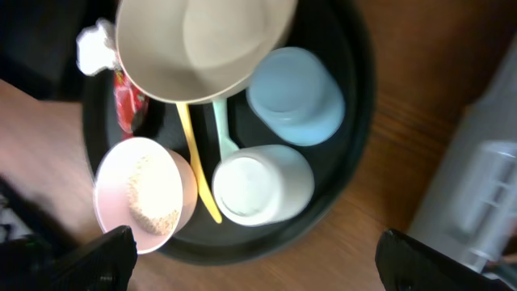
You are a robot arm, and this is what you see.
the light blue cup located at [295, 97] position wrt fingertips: Right 27 mm / up 25 mm / forward 109 mm
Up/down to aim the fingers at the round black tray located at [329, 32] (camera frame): Up
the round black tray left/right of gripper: Right
